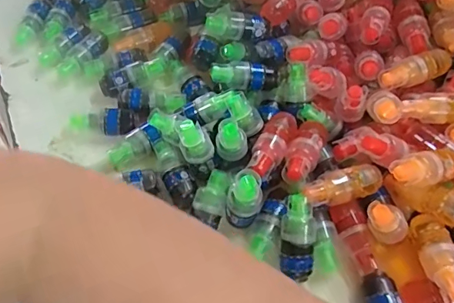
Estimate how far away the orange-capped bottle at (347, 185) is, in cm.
42.4
